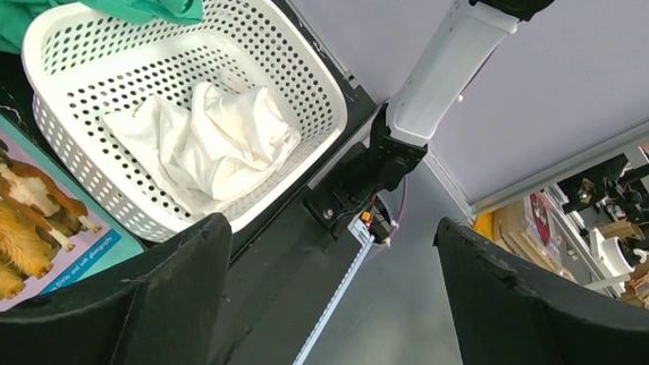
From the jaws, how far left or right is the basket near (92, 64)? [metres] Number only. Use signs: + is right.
-0.254
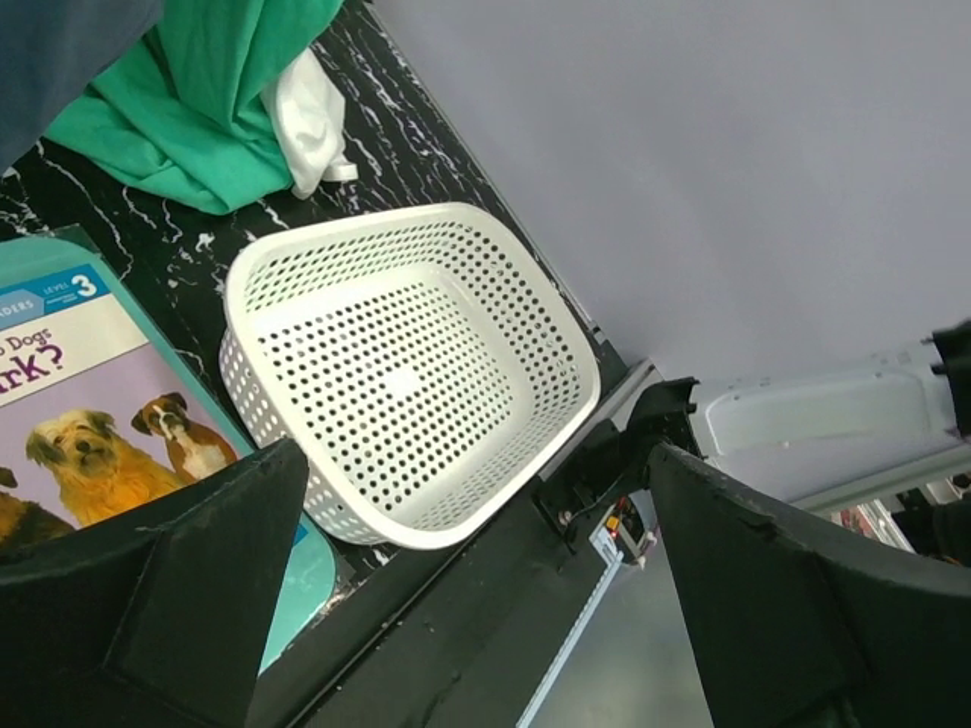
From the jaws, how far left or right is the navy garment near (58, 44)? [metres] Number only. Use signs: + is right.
-0.213
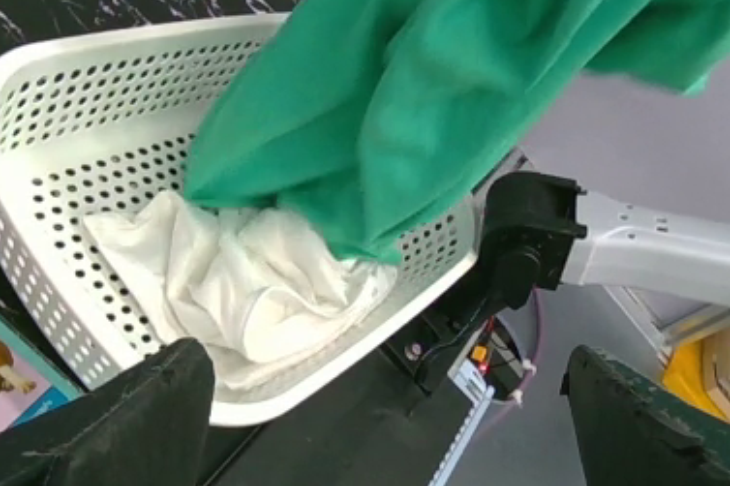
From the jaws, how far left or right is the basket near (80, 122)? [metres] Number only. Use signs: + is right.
-0.204
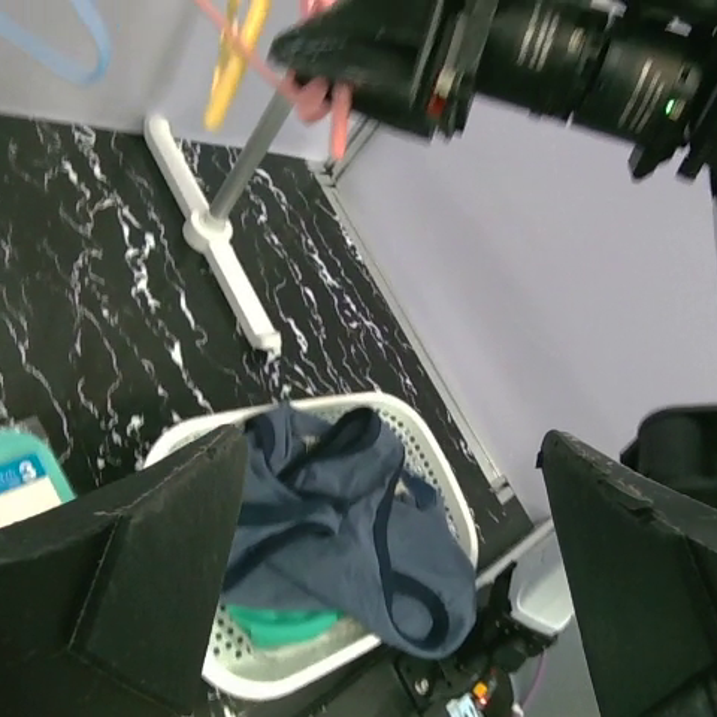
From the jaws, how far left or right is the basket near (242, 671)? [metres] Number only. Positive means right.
-0.133
